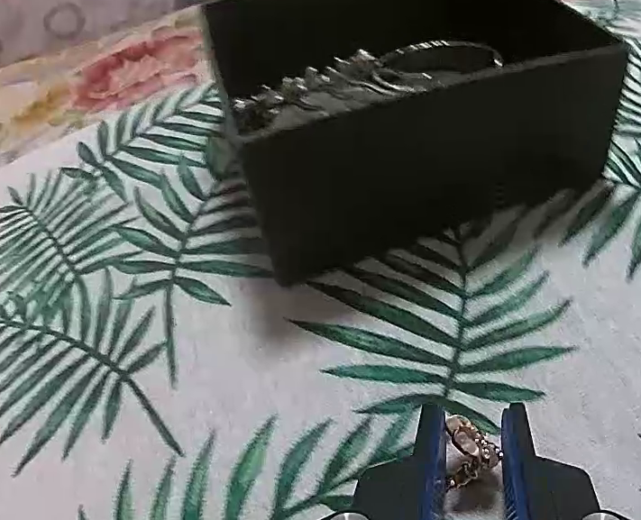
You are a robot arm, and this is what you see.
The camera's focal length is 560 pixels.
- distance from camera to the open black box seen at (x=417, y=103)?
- Approx. 14.3 cm.
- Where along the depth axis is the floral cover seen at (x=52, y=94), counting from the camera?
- Approx. 104.5 cm.
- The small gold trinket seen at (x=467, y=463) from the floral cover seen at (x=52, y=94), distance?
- Approx. 117.7 cm.
